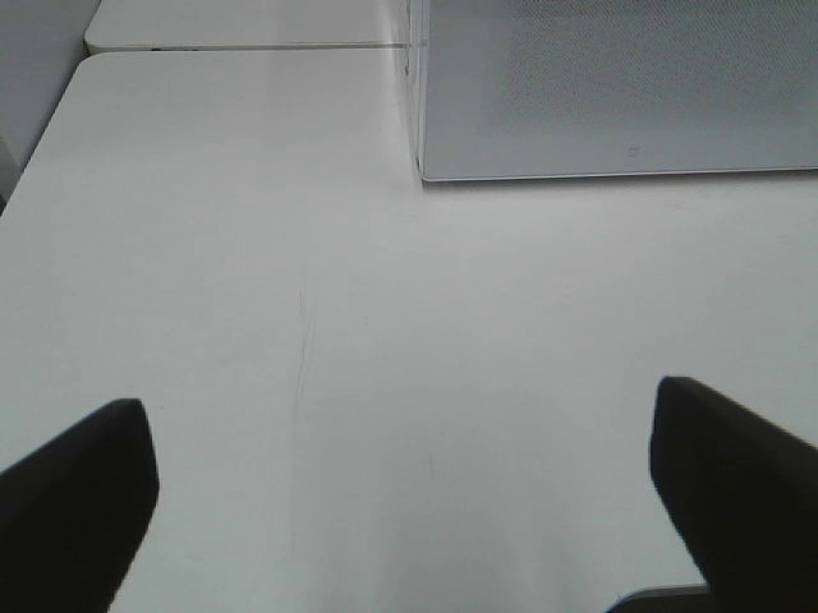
The microwave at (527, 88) sits 390mm from the gripper's fingertips.
